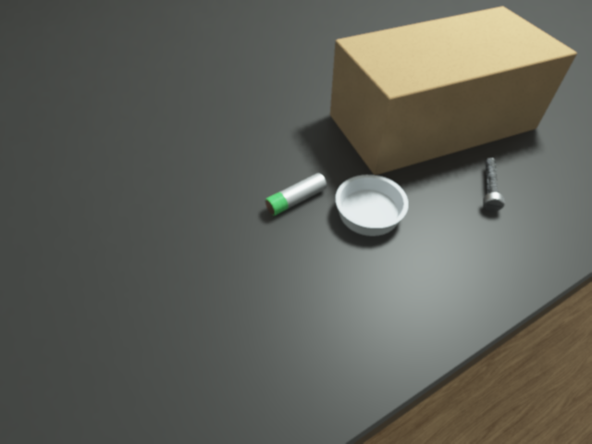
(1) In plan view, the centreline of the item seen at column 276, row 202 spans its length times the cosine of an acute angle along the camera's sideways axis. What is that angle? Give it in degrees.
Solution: 35
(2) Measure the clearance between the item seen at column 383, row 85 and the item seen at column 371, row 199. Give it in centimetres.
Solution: 1.5
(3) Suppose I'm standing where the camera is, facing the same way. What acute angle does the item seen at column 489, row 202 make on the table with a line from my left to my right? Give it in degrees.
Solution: 76
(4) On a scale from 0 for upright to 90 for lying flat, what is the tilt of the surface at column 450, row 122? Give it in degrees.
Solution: 0
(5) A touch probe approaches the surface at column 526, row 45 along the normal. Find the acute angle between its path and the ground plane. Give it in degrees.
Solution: 90
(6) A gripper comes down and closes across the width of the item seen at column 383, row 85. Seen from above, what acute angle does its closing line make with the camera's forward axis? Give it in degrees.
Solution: 22
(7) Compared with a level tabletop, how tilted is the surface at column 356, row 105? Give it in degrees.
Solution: 90
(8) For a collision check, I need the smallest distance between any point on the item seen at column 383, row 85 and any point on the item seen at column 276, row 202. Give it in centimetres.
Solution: 4.6
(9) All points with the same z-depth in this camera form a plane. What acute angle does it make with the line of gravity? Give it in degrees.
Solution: 50
